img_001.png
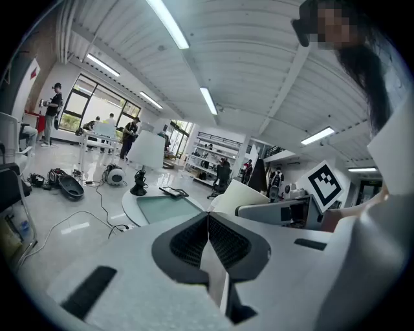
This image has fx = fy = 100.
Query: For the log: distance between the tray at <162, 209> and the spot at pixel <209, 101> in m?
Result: 2.74 m
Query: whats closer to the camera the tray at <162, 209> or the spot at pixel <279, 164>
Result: the tray at <162, 209>
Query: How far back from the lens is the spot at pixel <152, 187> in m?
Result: 0.65 m
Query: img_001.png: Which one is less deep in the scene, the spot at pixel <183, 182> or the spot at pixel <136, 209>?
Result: the spot at pixel <136, 209>
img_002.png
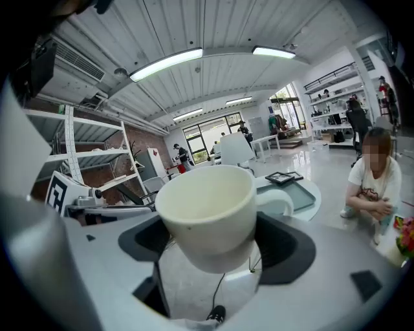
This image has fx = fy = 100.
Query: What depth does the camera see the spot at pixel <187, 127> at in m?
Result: 4.67 m
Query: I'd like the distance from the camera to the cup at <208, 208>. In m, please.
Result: 0.10 m
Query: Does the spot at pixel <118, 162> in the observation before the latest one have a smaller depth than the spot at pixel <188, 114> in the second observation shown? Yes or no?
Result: yes
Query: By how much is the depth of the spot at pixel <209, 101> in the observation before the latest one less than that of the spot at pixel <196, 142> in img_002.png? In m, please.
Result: 2.44 m
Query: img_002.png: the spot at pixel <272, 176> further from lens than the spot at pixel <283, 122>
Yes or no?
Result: no
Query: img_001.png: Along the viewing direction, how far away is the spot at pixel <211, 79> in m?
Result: 1.91 m
